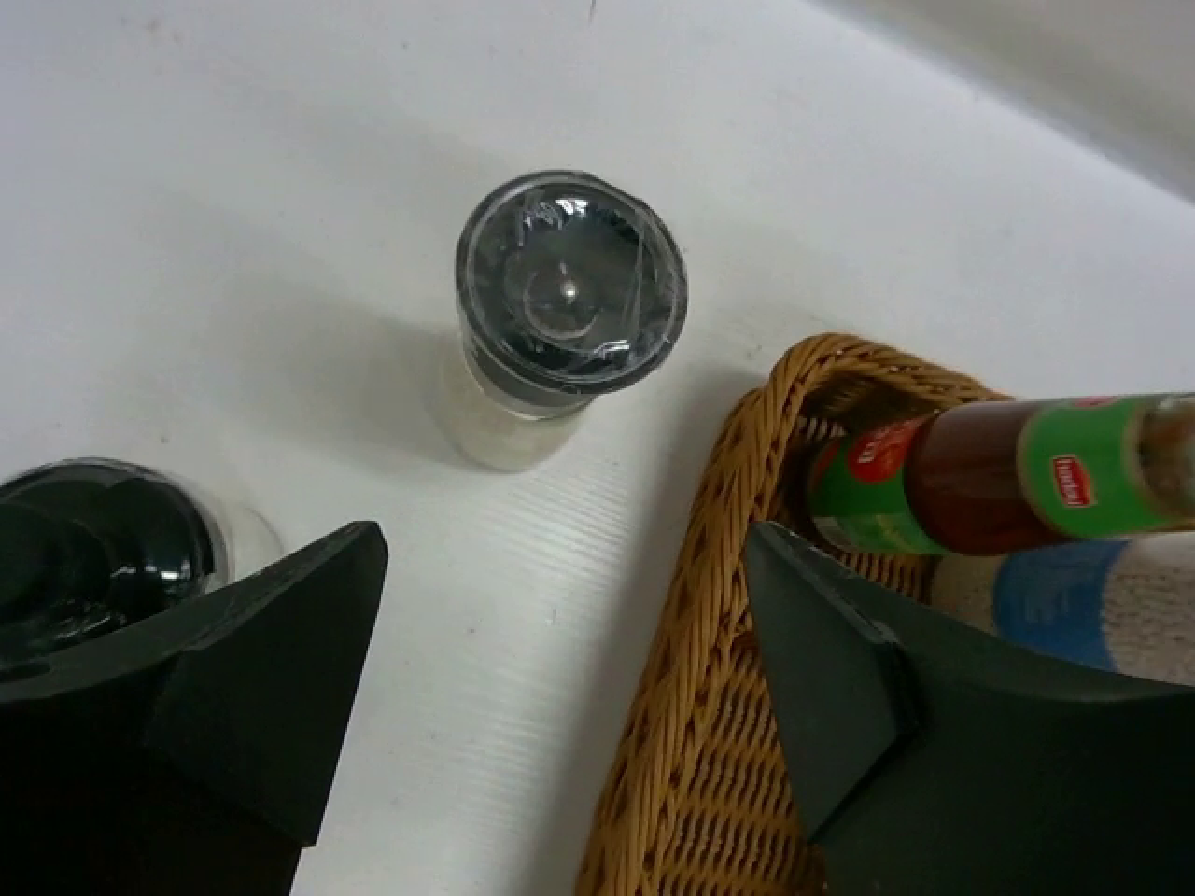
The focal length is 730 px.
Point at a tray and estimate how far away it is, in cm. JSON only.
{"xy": [695, 816], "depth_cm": 29.6}
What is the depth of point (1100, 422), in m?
0.191
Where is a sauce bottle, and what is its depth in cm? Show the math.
Position in the image: (990, 476)
Edges: (992, 402), (998, 553)
Size in pixels = √((998 - 992)² + (553 - 402)²) = 151 px
Physical size ≈ 4.9 cm
Distance = focal length × physical size / size in pixels = 730 × 4.9 / 151 = 23.7 cm
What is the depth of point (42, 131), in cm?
28.6
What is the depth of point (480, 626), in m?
0.296
